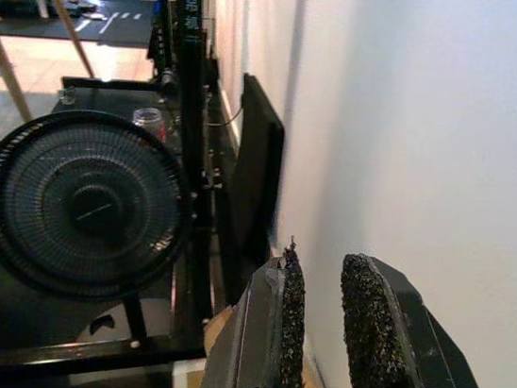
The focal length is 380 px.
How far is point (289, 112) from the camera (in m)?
0.947
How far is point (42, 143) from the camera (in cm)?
62.8
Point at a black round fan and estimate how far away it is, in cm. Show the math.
Position in the image: (88, 214)
Edge pixels: (87, 111), (87, 299)
Apparent span = 299 - 111 = 188 px
Actual span ~ 32.7 cm
Depth = focal length * actual span / apparent span = 380 * 32.7 / 188 = 66.1 cm
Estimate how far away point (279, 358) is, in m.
0.070
